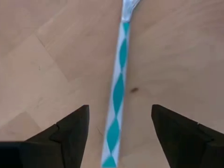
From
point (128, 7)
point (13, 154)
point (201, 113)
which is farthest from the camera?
point (201, 113)

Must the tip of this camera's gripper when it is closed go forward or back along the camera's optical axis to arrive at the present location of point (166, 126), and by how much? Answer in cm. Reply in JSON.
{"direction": "back", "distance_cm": 2.3}

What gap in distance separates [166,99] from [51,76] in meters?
0.11

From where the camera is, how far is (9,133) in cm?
15.7

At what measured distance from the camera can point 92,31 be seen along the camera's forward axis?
12.5 cm

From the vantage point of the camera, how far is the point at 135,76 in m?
0.13

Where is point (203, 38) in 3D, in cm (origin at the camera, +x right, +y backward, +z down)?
(7.3, -12.2, -3.6)

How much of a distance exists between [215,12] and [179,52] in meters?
0.04

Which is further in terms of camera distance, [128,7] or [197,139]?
[128,7]

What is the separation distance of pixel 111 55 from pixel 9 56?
0.10 m

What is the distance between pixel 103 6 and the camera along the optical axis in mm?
119

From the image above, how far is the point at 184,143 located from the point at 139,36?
8.6 cm

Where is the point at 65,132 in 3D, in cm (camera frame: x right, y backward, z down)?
(-2.0, -6.4, 2.1)

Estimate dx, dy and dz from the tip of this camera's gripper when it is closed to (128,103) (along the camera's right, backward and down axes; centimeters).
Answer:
(0.9, -3.1, -0.1)

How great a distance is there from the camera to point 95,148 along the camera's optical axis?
0.510ft

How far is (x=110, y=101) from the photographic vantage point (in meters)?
0.14

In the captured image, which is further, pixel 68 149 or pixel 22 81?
pixel 22 81

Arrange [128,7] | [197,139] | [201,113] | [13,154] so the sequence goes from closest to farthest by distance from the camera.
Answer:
[13,154], [197,139], [128,7], [201,113]

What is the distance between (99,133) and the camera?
150 mm

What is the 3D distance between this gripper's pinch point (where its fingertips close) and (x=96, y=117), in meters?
0.04

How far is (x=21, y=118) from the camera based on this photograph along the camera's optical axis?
0.496 feet

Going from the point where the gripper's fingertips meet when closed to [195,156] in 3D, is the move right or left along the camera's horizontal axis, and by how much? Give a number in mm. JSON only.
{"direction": "right", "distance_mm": 29}

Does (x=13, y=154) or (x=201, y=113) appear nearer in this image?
(x=13, y=154)

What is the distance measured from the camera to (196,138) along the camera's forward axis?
0.203 ft

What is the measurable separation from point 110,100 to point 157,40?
65 millimetres

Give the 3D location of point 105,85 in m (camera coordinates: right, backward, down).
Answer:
(-0.006, -0.136, 0.001)

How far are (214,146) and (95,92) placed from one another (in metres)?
0.10
